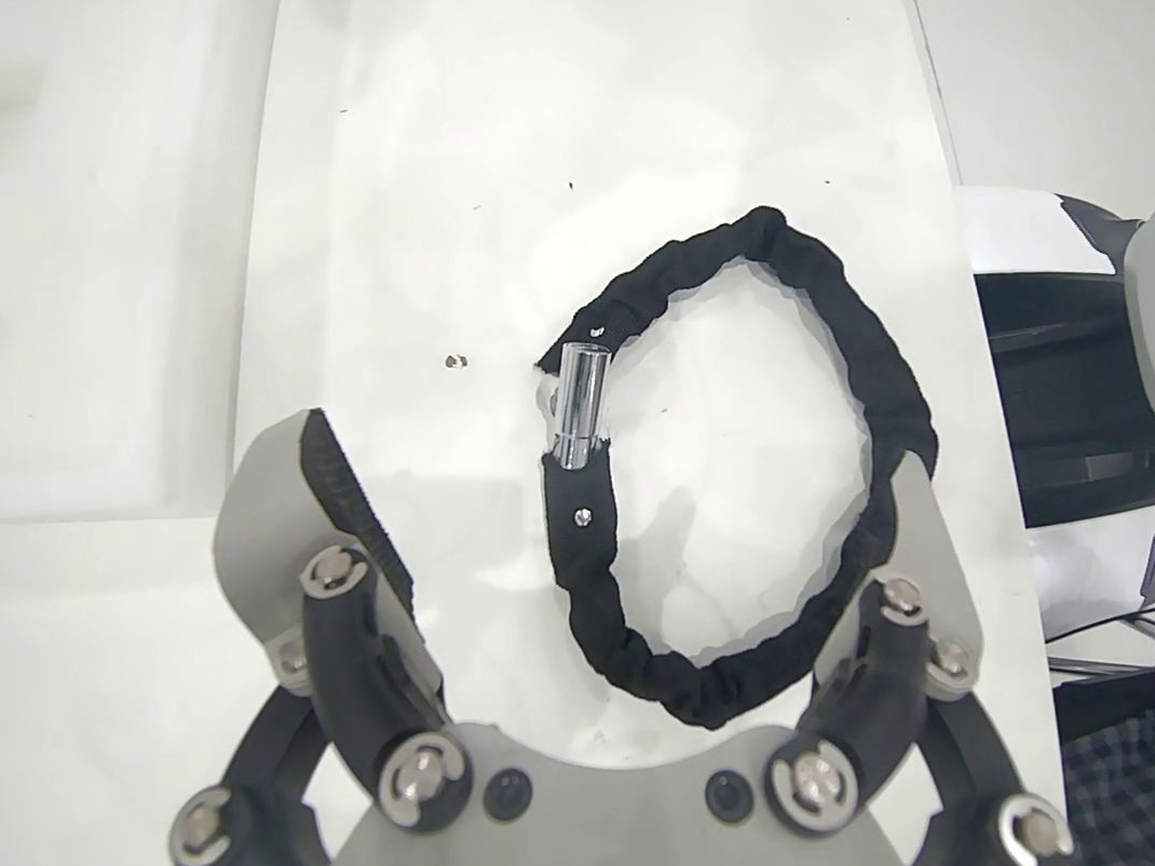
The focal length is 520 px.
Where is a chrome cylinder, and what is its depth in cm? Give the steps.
Pixel: (581, 361)
Edge pixels: (574, 468), (586, 344)
Size in the image = √((586 - 574)² + (468 - 344)²) = 125 px
True size ≈ 4.9 cm
Distance = focal length · true size / size in the image = 520 · 4.9 / 125 = 20.4 cm
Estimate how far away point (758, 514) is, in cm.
24.3
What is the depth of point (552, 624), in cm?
21.6
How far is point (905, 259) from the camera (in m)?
0.28
